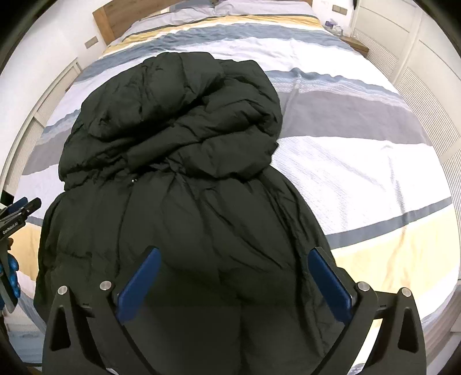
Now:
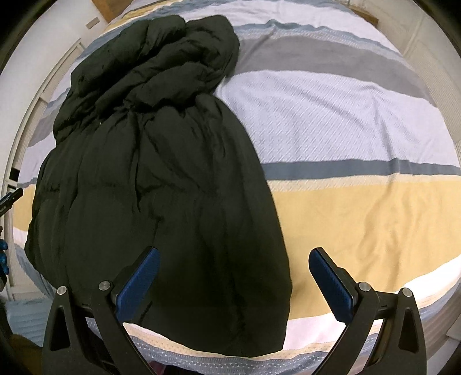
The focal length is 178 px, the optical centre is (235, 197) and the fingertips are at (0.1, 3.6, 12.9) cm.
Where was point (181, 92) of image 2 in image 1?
[251, 167]
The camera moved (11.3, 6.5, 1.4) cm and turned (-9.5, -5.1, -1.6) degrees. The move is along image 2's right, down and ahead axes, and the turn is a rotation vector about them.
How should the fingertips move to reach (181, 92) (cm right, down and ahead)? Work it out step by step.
In image 1: (251, 167)
Lens distortion: too large to triangulate
Depth ≈ 20.6 cm
Right of the camera ≈ -7.4 cm
Down from the camera ≈ -14.3 cm
Offset = (right, down, depth) − fingertips = (-7.4, -14.3, 20.6) − (0.1, 3.6, 12.9) = (-7.5, -17.9, 7.7) cm
Is that point where the fingertips would close? no
